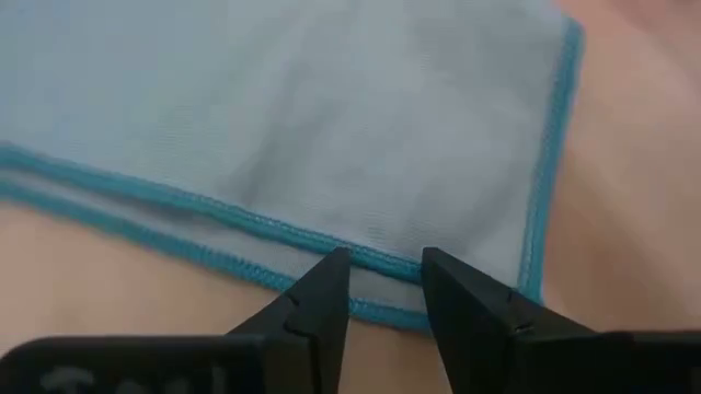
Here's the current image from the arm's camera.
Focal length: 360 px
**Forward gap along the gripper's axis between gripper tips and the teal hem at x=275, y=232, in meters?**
0.006 m

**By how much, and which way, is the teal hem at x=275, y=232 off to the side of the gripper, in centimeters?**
3.5 cm to the left

